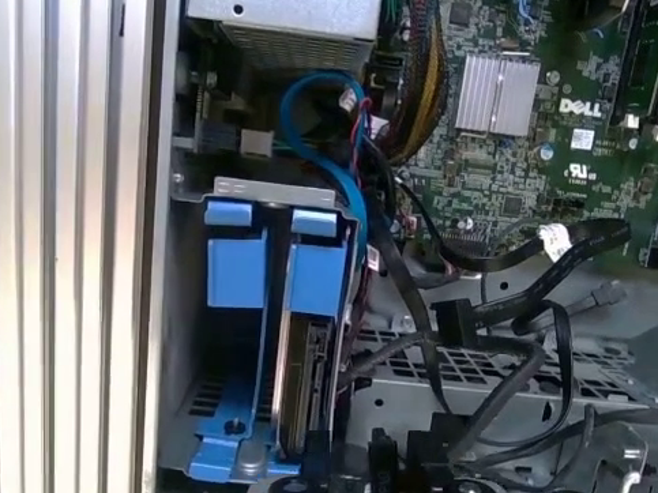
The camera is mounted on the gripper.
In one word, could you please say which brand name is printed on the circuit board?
Dell

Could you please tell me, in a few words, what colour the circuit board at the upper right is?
It is green.

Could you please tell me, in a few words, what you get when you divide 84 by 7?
It is twelve.

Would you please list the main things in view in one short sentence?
There is a green circuit board, a silver heatsink, blue plastic brackets, a metal case, and many cables.

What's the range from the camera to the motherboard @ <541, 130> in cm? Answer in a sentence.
In camera coordinates, the motherboard @ <541, 130> has a depth of 32.7 centimetres.

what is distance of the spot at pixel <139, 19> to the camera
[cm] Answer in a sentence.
The camera sees the spot at pixel <139, 19> at a depth of 33.6 centimetres.

